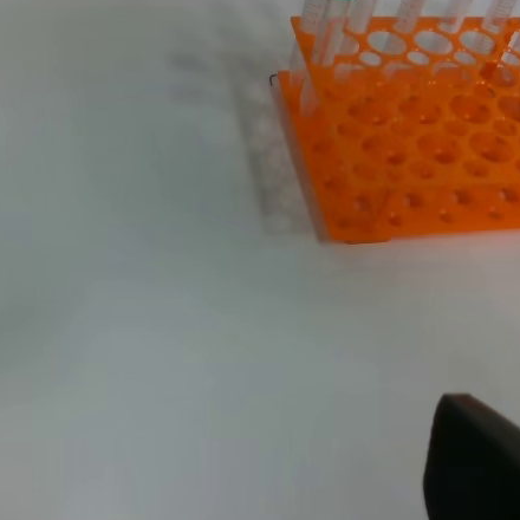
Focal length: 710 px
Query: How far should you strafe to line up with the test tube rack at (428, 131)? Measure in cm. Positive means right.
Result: 15.1
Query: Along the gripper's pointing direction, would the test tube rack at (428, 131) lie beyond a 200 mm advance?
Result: yes
